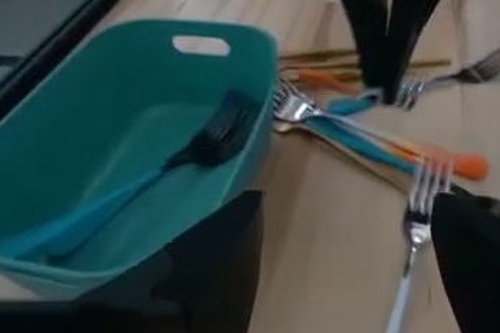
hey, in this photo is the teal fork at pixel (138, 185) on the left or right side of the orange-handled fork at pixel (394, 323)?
left
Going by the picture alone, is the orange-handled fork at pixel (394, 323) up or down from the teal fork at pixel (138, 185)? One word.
down
